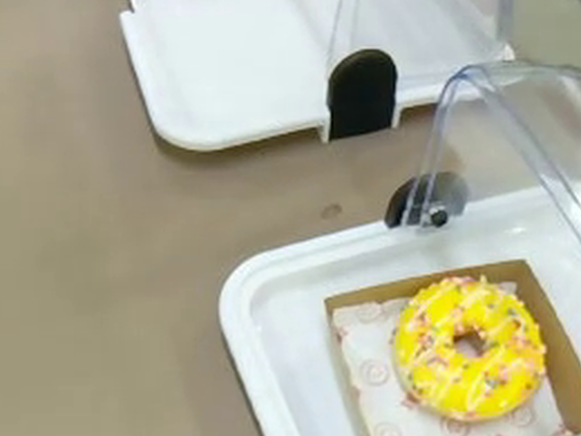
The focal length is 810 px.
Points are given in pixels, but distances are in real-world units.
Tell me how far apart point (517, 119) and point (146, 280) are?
0.277 metres

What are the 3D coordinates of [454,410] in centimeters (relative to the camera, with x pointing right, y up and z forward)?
(9.6, -11.3, 45.8)

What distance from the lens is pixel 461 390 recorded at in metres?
0.461

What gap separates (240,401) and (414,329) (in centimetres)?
11.6

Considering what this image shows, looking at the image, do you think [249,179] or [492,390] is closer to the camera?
[492,390]

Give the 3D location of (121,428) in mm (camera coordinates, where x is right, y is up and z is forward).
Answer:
(-106, -125, 477)

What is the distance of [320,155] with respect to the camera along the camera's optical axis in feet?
2.041

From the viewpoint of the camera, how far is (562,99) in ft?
1.325

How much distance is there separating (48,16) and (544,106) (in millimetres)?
504

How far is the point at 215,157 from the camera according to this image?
2.023 ft

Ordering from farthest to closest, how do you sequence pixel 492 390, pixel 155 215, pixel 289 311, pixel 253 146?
pixel 253 146, pixel 155 215, pixel 289 311, pixel 492 390

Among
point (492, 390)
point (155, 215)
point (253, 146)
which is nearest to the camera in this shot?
point (492, 390)

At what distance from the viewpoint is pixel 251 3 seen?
2.402 ft

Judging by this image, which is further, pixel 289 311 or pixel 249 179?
pixel 249 179

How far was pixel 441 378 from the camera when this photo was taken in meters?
0.465

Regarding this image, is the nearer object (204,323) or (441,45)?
(204,323)

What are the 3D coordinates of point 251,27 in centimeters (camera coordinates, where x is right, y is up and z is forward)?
(-3.7, 16.9, 70.8)

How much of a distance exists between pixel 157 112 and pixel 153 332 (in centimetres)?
17.8

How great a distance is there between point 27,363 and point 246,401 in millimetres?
147

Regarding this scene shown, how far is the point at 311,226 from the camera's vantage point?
57.7 cm

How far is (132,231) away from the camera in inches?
22.50

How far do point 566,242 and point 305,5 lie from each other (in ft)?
1.085

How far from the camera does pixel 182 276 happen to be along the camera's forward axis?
54.8 centimetres
